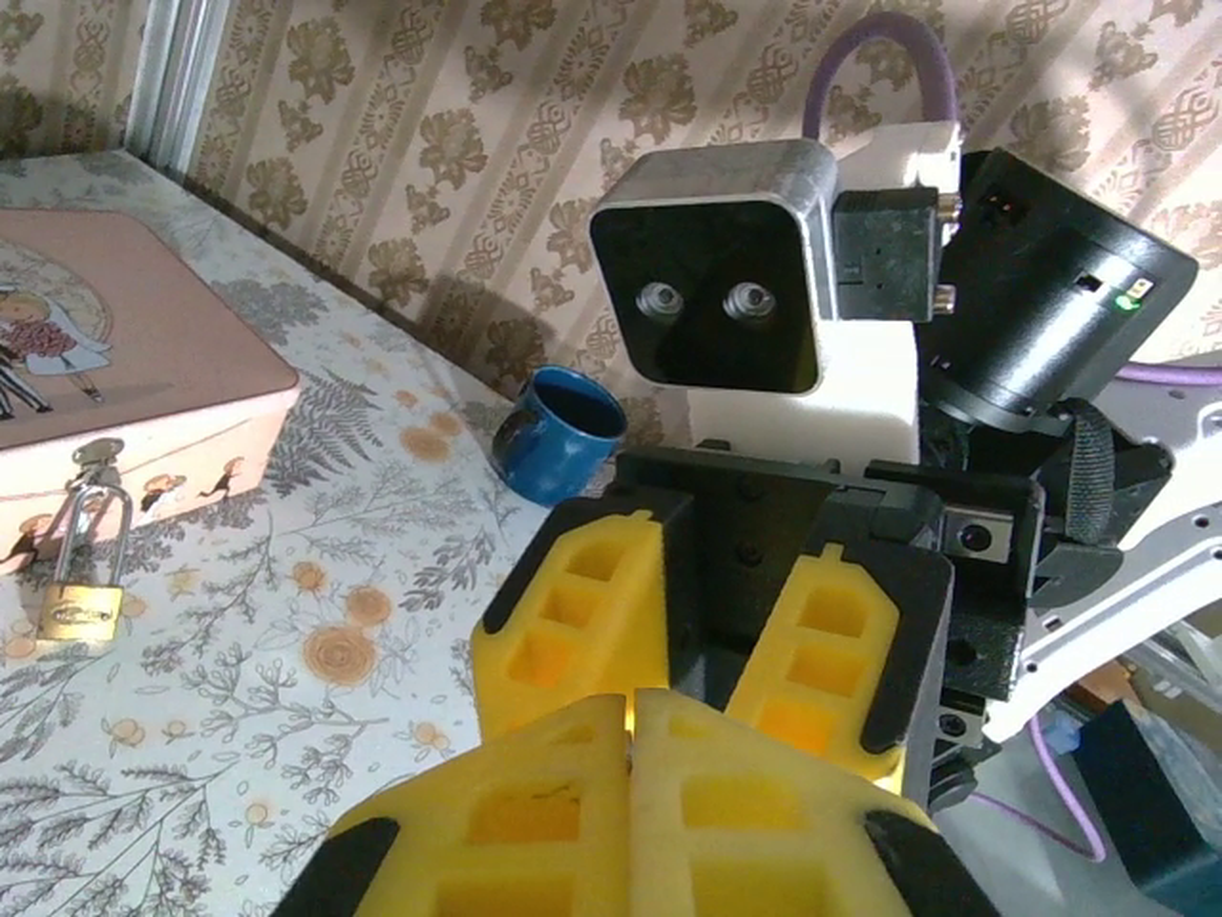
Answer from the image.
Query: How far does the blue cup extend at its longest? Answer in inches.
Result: 4.6
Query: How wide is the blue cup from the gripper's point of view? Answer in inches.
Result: 3.1
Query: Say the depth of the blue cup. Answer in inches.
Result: 22.3
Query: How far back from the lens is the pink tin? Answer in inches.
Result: 14.9
